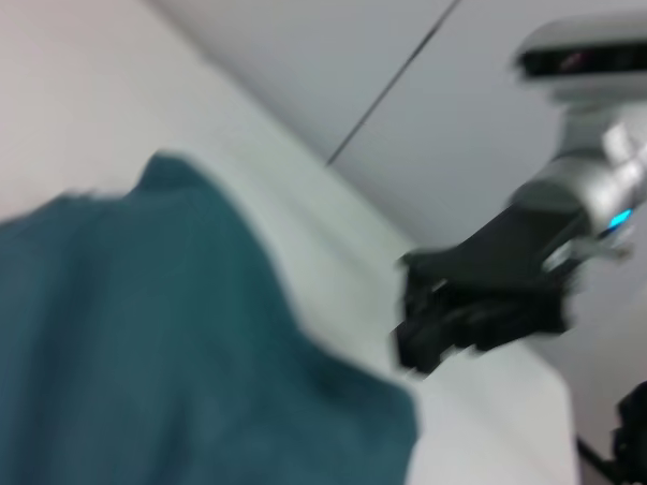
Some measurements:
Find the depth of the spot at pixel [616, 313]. About 79.4 cm.
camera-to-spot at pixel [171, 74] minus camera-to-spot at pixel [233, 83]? About -14.0 cm.
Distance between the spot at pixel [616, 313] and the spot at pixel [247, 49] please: About 56.4 cm.
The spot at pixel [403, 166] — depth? About 82.6 cm.
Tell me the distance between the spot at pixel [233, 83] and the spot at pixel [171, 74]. About 15.0 cm.
